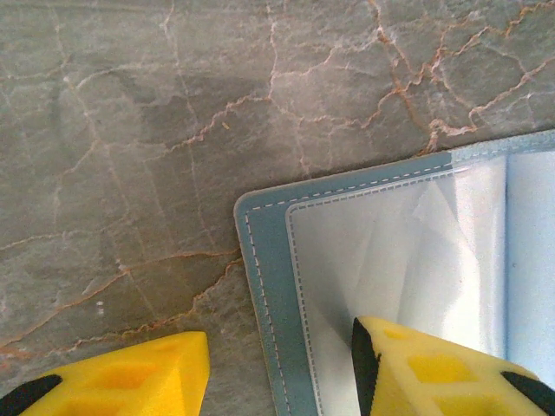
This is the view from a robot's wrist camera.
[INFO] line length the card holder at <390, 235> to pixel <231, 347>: 5.5 centimeters.
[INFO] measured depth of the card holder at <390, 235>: 9.5 centimeters.
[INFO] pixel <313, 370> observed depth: 10.1 centimeters.
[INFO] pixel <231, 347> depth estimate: 9.5 centimeters.
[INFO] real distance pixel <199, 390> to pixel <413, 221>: 7.3 centimeters.
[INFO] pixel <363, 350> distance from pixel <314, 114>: 5.8 centimeters.
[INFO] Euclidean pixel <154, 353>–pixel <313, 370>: 5.0 centimeters.
